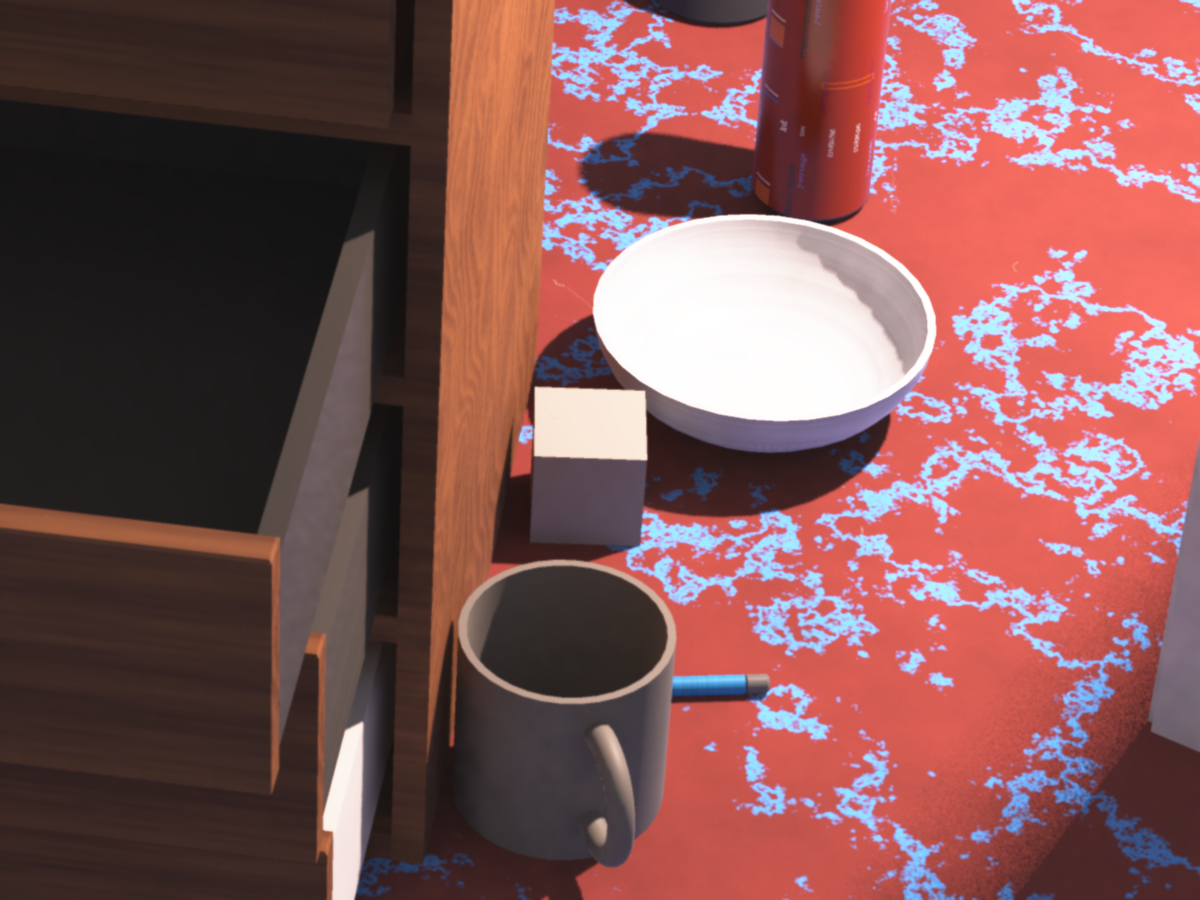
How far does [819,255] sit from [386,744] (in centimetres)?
35.4

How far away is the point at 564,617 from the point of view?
5.018 feet

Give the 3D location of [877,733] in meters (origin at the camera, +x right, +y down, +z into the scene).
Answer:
(0.106, 0.108, 1.565)

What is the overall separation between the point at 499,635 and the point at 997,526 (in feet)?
0.811

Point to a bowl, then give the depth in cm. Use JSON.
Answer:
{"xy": [763, 330], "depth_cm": 175.4}

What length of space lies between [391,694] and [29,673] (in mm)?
340

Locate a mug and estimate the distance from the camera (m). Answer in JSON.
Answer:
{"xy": [557, 747], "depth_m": 1.468}

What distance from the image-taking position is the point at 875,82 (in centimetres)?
178.8

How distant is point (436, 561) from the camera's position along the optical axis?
141.7 cm

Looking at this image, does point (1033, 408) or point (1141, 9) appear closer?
point (1033, 408)

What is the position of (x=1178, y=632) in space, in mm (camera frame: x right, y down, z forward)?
(216, 68, 1540)

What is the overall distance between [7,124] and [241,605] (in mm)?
345

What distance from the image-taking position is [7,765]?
1.316 metres

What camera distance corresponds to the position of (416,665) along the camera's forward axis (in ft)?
4.717

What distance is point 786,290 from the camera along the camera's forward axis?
1.758 m

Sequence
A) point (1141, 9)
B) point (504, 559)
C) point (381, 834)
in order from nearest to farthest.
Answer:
point (381, 834), point (504, 559), point (1141, 9)

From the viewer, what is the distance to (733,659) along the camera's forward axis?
1.594 m

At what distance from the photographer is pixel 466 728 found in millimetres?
1490

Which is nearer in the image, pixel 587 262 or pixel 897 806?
pixel 897 806
